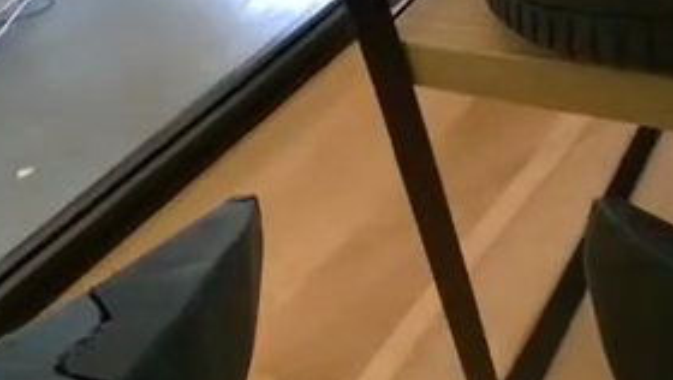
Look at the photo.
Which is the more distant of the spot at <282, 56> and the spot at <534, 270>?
It's the spot at <282, 56>.

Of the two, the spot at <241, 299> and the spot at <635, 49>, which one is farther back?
My answer is the spot at <635, 49>.

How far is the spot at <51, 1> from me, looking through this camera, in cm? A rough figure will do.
Close to 276 cm.

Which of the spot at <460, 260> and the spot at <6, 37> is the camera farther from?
Farther: the spot at <6, 37>

